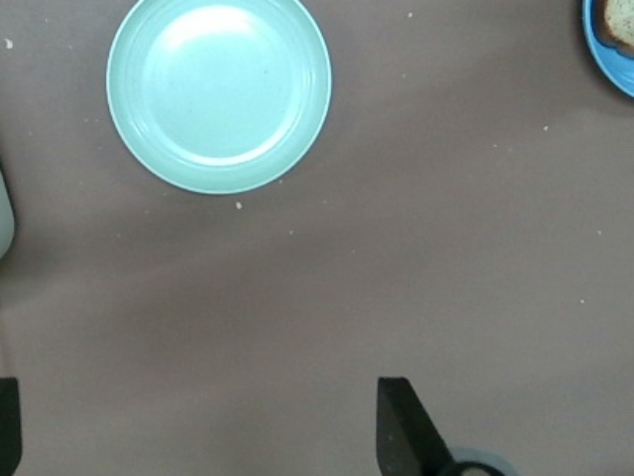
Looking through the wrist camera, the vertical separation between the gripper's forward line and the blue plate near (219, 72) is 11 cm up.
Relative to the camera, the blue plate near (219, 72) sits at a depth of 55 cm.
